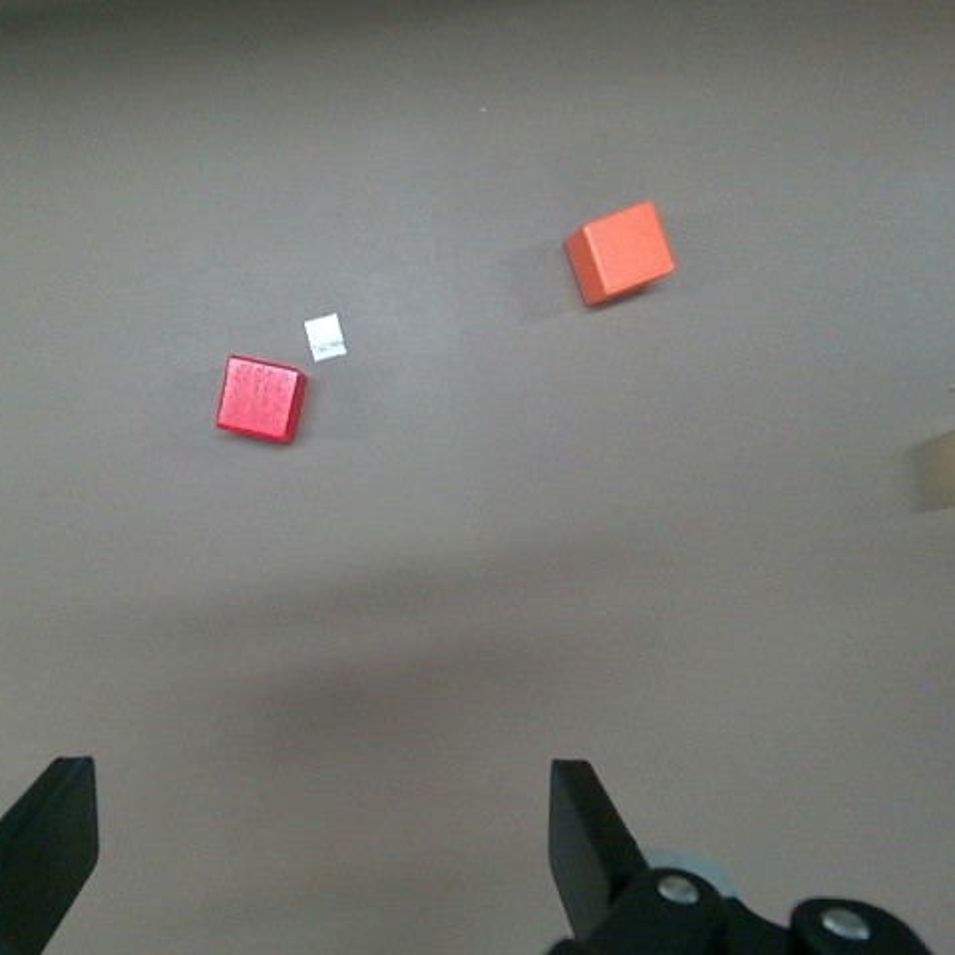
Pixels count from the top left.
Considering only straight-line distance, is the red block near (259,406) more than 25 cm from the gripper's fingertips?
Yes.
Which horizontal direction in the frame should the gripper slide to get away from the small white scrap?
right
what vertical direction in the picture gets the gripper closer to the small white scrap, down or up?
up
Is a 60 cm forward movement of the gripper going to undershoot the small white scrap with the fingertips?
No.
